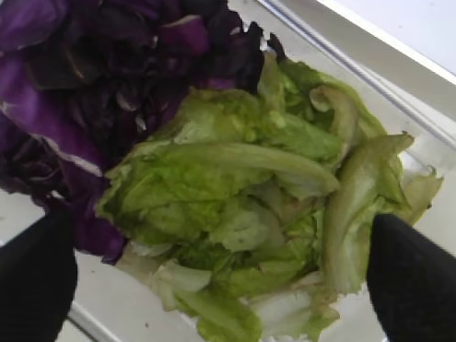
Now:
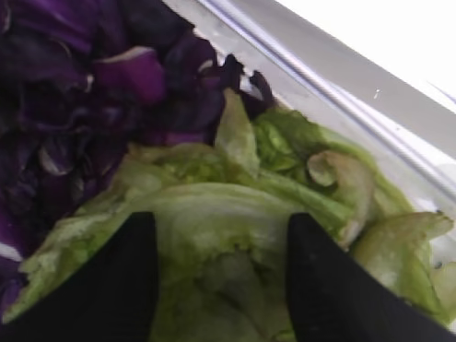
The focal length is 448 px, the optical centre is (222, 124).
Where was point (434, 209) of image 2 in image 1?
[401, 131]
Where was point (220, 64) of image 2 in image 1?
[245, 30]
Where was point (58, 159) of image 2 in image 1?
[130, 98]
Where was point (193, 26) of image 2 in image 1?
[227, 1]
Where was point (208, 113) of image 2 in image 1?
[238, 64]
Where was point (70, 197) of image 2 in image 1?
[136, 130]
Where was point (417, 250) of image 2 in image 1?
[389, 160]
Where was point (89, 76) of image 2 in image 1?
[155, 37]
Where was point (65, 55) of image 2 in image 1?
[139, 22]
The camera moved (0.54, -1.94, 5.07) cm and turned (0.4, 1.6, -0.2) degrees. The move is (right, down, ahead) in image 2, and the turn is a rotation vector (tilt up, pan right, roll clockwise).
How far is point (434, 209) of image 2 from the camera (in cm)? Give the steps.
Match in image 1: (401, 131)
Lens distortion: small
With the camera's turn undone = (401, 131) rotated by (-0.4, -1.6, 0.2) degrees = (387, 135)
Disparity in y = 135 − 209 = -74 px
Pixels from centre = 135 − 124 = 11 px
Depth = (focal length × move down − pixels from centre × move ahead) / disparity = (448 × (-1.94) − 11 × 5.07) / (-74) = (-869.12 − 55.77) / (-74) = -924.89 / (-74) = 12.5 cm
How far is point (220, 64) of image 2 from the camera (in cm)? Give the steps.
Match in image 1: (245, 30)
Lens distortion: small
With the camera's turn undone = (245, 30) rotated by (-0.4, -1.6, 0.2) degrees = (233, 33)
Disparity in y = 33 − 64 = -31 px
Pixels from centre = 33 − 124 = -91 px
Depth = (focal length × move down − pixels from centre × move ahead) / disparity = (448 × (-1.94) − (-91) × 5.07) / (-31) = (-869.12 − (-461.37)) / (-31) = -407.75 / (-31) = 13.2 cm
